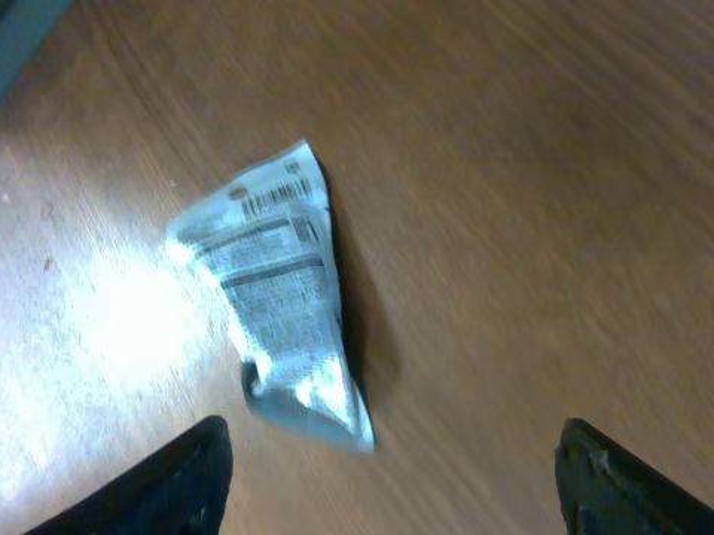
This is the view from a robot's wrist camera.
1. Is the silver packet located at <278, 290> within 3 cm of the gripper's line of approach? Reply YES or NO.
NO
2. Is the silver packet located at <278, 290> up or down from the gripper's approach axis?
down
